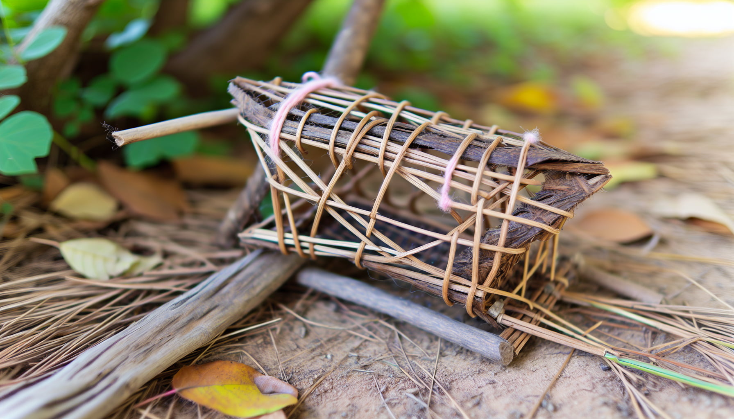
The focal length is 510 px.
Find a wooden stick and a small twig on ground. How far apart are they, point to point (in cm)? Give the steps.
Wooden stick: at (408, 313), depth ≈ 34.4 cm
Small twig on ground: at (174, 125), depth ≈ 32.8 cm
Offset across the image ≈ 19.6 cm
Depth offset = 34.4 − 32.8 = 1.6 cm
Total distance = √(offset across the image² + depth offset²) = √(19.6² + 1.6²) = 19.7 cm
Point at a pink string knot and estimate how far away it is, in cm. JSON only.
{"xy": [294, 102], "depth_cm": 33.0}
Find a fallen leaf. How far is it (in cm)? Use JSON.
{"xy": [103, 258], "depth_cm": 38.9}
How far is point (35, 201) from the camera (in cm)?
45.8
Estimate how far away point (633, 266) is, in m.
0.409
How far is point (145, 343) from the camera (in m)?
0.304
